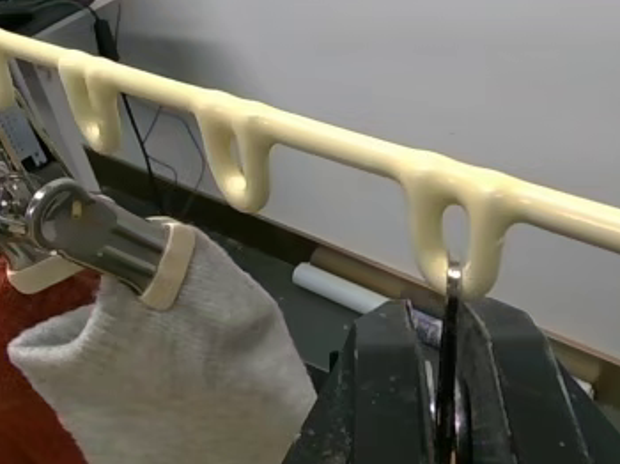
For this image, is the camera closer to the spot at [394, 388] or not, when compared with the spot at [589, 363]? Answer yes or no. -> yes
Find which of the spot at [417, 406] and the spot at [532, 190] lies farther from the camera. -> the spot at [532, 190]
Distance of the spot at [493, 440] from the lens, in cm? -> 7.1 cm
Work out how far the spot at [165, 371] is from the camera's viewpoint. (in cm) -> 18.4 cm
